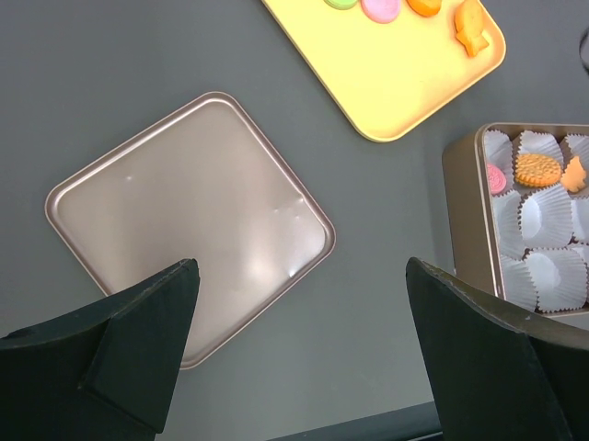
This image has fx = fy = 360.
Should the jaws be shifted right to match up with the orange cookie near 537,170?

Yes

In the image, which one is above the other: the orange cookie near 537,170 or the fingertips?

The orange cookie near 537,170

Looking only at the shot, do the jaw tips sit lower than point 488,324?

No

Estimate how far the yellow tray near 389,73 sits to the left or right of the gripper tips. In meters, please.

Right by 0.09 meters

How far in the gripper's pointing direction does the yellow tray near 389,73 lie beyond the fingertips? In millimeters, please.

284 millimeters

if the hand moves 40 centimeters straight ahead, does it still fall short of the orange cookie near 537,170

No

